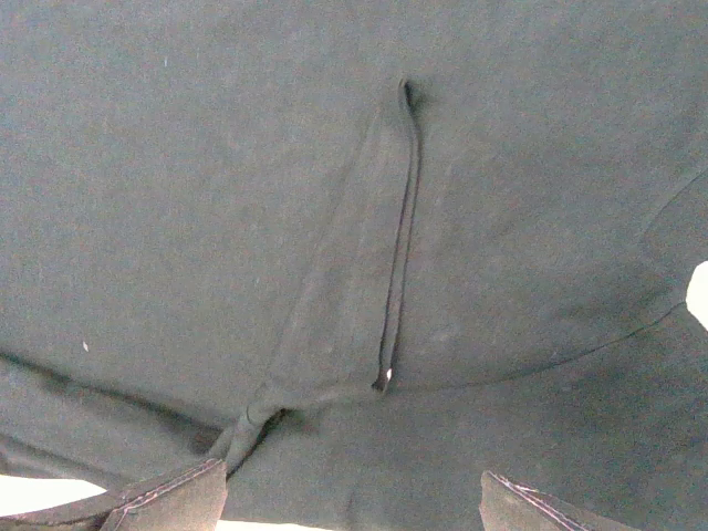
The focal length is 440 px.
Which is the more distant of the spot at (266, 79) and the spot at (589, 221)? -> Of the spot at (266, 79) and the spot at (589, 221), the camera is farther from the spot at (266, 79).
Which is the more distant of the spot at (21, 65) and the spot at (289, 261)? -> Of the two, the spot at (21, 65) and the spot at (289, 261), the farther is the spot at (21, 65).
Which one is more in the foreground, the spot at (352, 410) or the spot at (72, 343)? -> Checking the spot at (352, 410) against the spot at (72, 343), the one with less depth is the spot at (352, 410).
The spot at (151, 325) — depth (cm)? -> Along the camera's viewing axis, the spot at (151, 325) is 25.8 centimetres out.
